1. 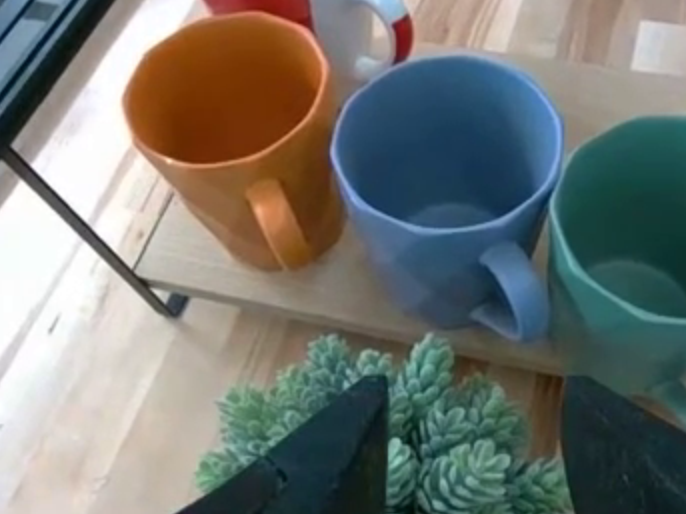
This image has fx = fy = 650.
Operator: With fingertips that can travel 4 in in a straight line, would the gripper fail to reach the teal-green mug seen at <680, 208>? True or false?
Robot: True.
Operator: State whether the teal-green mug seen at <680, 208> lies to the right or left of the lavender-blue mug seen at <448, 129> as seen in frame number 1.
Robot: Right.
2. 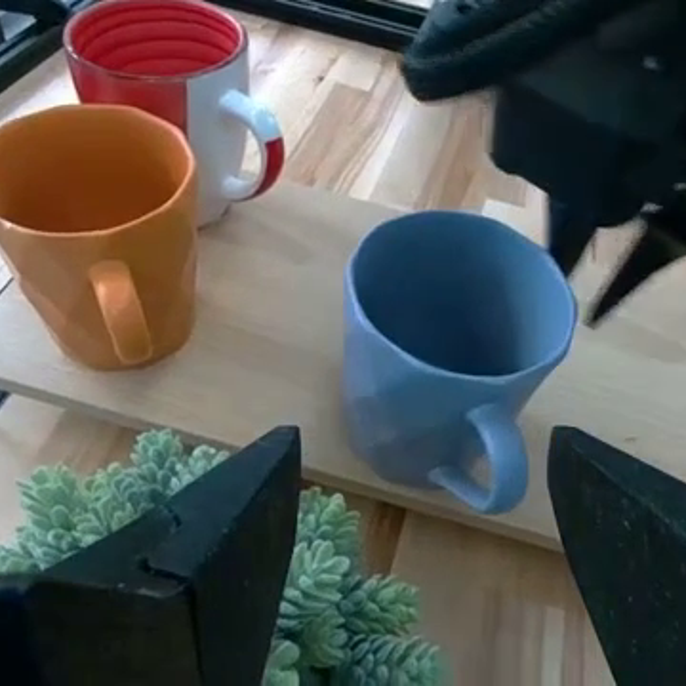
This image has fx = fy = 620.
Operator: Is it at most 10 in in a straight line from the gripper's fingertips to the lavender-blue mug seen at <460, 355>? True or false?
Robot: True.
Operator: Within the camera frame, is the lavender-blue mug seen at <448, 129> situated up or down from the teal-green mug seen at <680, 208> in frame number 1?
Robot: Up.
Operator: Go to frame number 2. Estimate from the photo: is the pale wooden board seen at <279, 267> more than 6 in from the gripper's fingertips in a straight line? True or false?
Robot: True.
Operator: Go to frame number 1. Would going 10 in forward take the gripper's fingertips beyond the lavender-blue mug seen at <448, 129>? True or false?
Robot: True.
